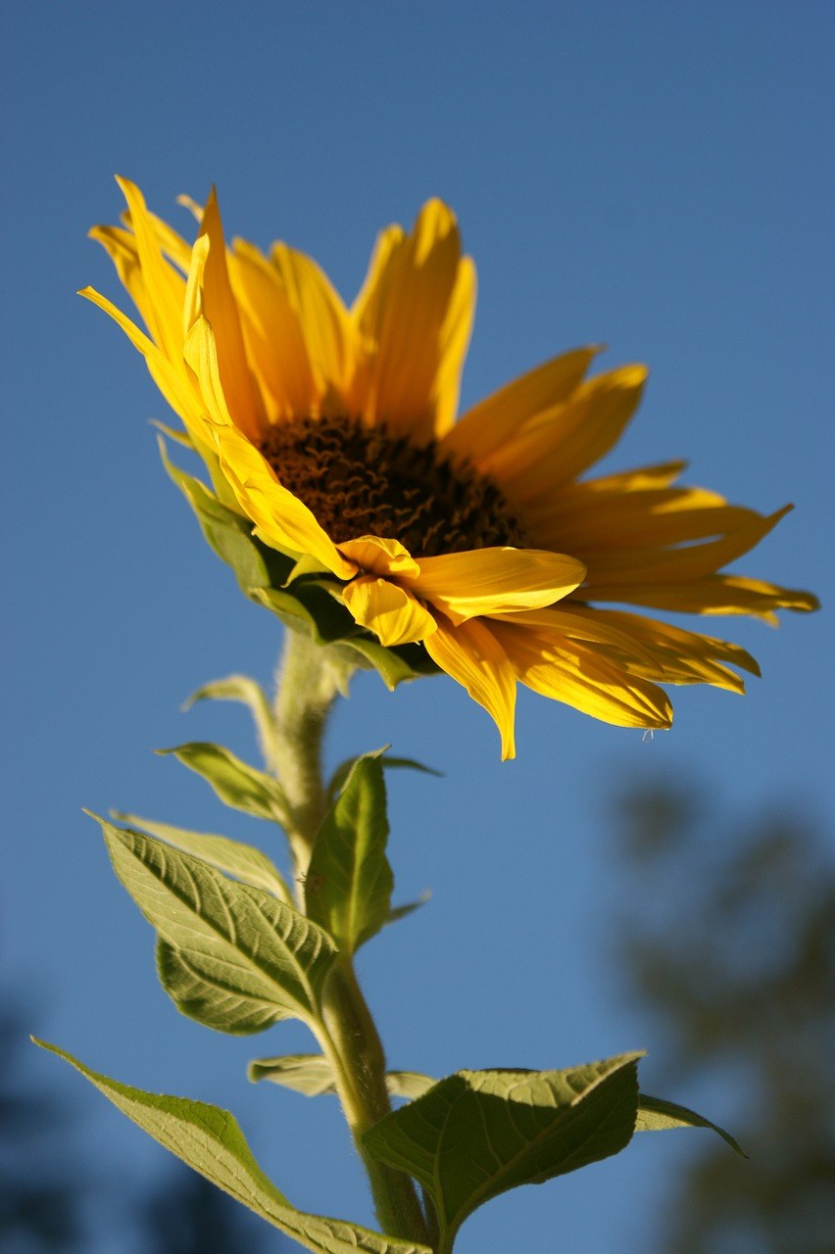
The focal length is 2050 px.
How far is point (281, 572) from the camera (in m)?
0.362
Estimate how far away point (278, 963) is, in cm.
32.4
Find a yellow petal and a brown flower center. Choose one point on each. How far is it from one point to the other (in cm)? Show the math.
Yellow petal: at (228, 329), depth ~ 38.4 cm
Brown flower center: at (387, 487), depth ~ 40.8 cm
Offset across the image ~ 4.1 cm
Depth offset = 40.8 - 38.4 = 2.4 cm
Straight-line distance = sqrt(offset across the image**2 + depth offset**2) = sqrt(4.1**2 + 2.4**2) = 4.8 cm
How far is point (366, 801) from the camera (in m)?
0.329
